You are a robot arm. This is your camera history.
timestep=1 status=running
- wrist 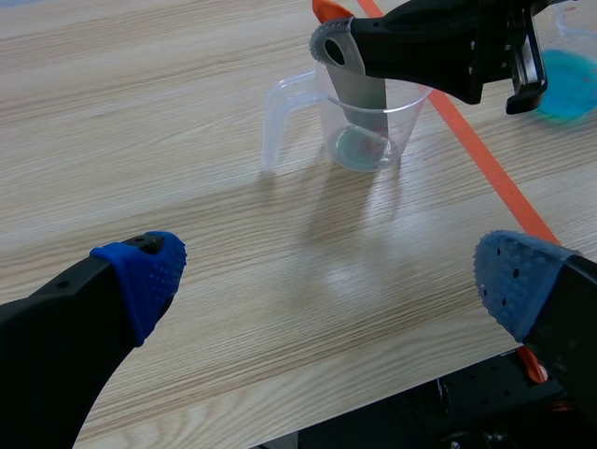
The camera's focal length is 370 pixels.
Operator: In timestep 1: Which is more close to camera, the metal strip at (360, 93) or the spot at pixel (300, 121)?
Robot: the metal strip at (360, 93)
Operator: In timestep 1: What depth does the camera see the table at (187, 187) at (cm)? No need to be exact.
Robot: 33 cm
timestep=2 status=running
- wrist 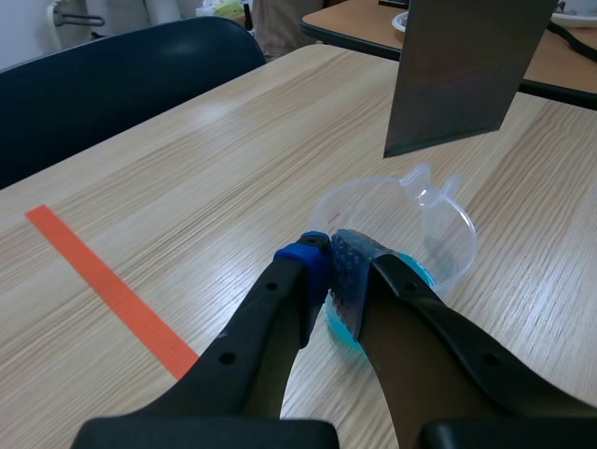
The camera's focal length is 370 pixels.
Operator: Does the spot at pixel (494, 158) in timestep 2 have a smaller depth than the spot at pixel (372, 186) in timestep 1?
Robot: no
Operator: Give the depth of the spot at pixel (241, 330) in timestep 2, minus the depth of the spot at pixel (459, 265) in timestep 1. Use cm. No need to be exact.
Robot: -21 cm
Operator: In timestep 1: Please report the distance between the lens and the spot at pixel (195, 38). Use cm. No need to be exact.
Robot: 44 cm
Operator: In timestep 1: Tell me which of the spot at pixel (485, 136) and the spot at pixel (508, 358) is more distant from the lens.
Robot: the spot at pixel (485, 136)
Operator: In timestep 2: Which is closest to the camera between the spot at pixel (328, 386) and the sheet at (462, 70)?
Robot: the sheet at (462, 70)
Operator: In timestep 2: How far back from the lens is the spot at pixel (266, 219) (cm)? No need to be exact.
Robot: 34 cm
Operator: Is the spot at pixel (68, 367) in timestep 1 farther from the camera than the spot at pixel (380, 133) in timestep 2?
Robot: no
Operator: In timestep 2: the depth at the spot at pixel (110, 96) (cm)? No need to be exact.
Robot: 48 cm
